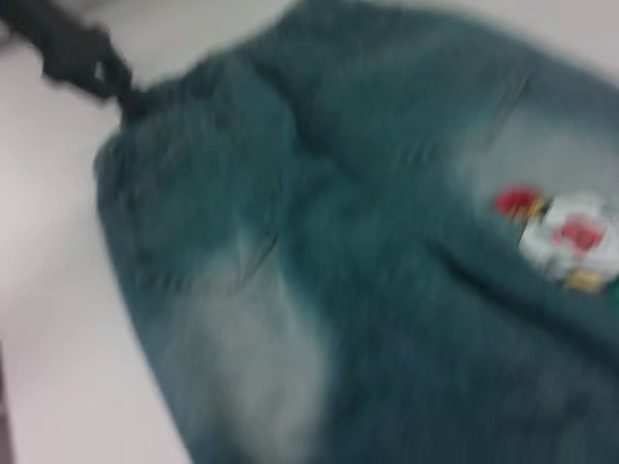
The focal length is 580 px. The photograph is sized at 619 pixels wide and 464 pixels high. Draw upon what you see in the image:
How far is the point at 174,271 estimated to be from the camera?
391 millimetres

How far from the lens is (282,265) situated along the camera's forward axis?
1.202 feet

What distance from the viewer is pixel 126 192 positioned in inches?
18.34

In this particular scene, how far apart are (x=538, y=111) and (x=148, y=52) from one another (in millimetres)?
436

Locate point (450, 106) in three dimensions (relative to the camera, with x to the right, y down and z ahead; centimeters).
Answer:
(9.9, -9.3, 43.3)

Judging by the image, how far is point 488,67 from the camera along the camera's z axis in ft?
1.483

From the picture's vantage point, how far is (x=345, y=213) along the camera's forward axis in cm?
38.3

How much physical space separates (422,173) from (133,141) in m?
0.259

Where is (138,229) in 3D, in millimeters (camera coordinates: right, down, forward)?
(-130, -3, 432)

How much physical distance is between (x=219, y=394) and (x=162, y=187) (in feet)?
0.657

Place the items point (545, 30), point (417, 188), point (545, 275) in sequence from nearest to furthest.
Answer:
point (545, 275), point (417, 188), point (545, 30)

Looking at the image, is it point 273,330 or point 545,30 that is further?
point 545,30

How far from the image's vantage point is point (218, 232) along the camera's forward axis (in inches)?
15.97

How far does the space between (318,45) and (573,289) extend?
0.345m

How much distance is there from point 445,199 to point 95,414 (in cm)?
24.3

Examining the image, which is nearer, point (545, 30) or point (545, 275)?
point (545, 275)

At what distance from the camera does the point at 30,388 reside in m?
0.362

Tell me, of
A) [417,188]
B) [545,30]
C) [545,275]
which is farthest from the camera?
[545,30]

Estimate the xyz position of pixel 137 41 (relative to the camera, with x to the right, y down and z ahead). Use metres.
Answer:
(-0.207, -0.224, 0.686)

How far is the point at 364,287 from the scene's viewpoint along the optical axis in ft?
1.103

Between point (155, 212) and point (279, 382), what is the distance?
0.622 ft

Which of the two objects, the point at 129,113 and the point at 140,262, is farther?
the point at 129,113

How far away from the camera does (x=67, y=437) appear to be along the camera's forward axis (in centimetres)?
32.9
